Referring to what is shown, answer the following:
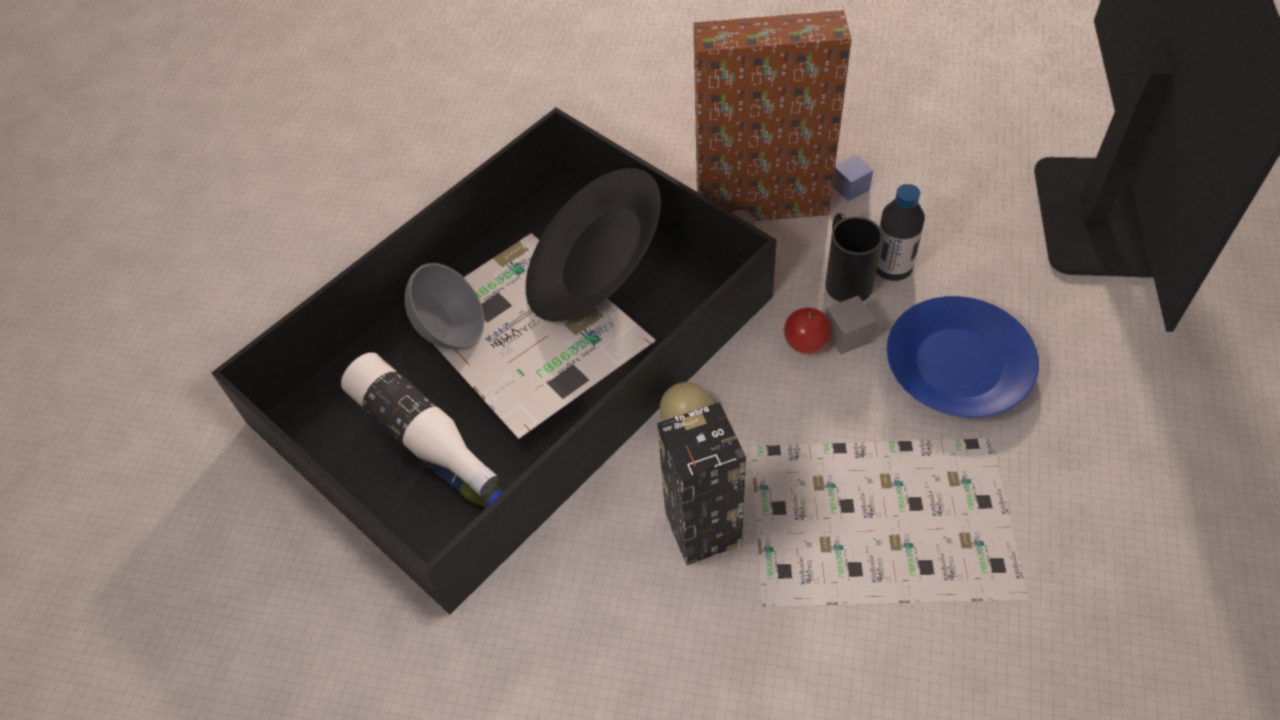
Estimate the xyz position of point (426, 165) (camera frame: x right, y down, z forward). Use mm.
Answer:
(-331, -302, 1632)

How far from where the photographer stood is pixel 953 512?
4.090ft

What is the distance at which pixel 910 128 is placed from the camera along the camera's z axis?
5.298ft

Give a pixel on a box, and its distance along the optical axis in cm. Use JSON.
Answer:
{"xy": [770, 111], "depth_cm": 135.5}

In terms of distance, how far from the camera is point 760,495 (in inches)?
50.17

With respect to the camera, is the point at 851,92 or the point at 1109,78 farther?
the point at 851,92

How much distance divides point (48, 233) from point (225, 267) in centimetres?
30.4

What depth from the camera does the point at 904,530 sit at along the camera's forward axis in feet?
4.059

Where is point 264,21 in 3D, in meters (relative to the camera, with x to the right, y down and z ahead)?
(-0.665, -0.599, 1.862)

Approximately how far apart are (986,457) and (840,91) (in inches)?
19.37

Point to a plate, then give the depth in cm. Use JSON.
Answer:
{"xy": [592, 245], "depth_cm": 140.5}

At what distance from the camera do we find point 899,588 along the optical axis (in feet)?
3.927

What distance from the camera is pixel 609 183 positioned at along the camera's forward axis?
1424 mm

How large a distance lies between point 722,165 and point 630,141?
0.253m

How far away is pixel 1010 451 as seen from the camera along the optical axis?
50.72 inches

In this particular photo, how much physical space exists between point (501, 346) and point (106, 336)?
58.1cm

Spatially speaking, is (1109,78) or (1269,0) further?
(1109,78)

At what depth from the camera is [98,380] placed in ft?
4.703

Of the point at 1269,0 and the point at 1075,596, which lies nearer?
the point at 1269,0
